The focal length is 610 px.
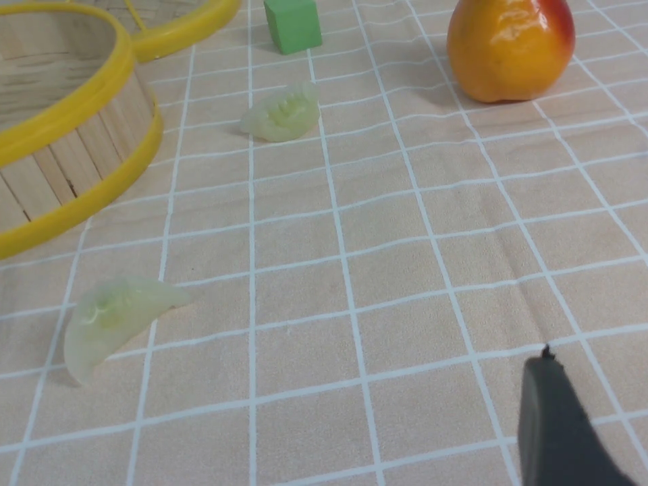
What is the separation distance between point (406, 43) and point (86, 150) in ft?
0.858

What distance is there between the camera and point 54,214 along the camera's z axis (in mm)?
366

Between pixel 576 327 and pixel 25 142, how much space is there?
0.291 meters

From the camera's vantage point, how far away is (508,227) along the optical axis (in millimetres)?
318

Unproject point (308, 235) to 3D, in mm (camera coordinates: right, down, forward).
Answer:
(-9, -4, 340)

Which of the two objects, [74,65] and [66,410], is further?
[74,65]

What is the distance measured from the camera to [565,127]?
37.6cm

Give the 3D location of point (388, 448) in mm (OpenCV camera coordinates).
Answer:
(25, 81, 238)

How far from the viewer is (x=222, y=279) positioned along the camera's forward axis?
0.323m

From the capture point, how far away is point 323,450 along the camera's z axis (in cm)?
24.2

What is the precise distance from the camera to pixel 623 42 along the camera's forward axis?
443 millimetres

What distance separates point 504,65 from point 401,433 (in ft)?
0.800

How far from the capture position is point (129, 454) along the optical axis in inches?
10.08

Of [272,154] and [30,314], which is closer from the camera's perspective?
[30,314]

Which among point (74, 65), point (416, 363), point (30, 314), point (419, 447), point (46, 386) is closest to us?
point (419, 447)

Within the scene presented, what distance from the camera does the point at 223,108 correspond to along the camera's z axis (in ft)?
1.499

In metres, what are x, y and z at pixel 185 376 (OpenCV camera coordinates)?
(-0.062, 0.060, 0.281)

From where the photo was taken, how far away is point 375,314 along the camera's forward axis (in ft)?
0.950

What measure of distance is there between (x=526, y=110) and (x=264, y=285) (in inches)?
8.38

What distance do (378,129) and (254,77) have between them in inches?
5.14

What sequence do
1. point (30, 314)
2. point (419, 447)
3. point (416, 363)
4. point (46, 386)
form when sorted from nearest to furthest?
point (419, 447) → point (416, 363) → point (46, 386) → point (30, 314)

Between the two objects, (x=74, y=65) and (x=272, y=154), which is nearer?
(x=272, y=154)

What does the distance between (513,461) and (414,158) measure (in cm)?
20.3
